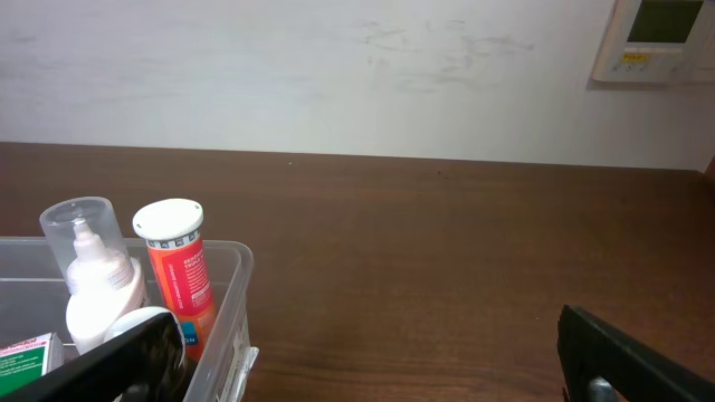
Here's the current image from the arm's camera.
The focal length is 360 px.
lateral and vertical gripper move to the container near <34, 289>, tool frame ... left by 23.3 cm and down by 9.6 cm
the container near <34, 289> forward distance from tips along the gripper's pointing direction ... 13.6 cm
